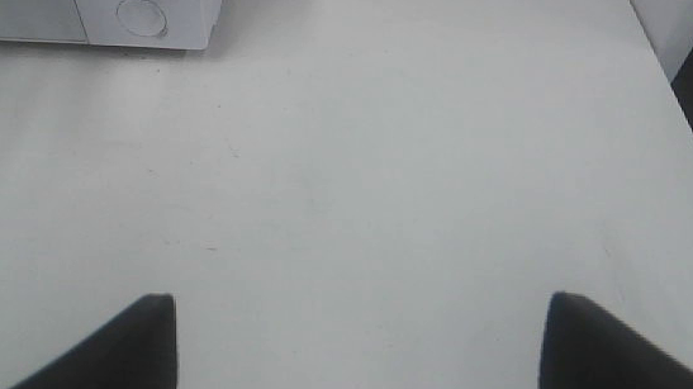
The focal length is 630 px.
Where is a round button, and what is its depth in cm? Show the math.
Position in the image: (141, 15)
Edges: (117, 17), (165, 17)
Size in the image = 165 - 117 = 48 px
Real size ~ 3.6 cm
Distance = focal length * real size / size in the image = 630 * 3.6 / 48 = 47.2 cm
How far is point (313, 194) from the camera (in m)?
0.45
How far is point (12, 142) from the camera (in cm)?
45.8
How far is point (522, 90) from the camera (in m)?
0.53
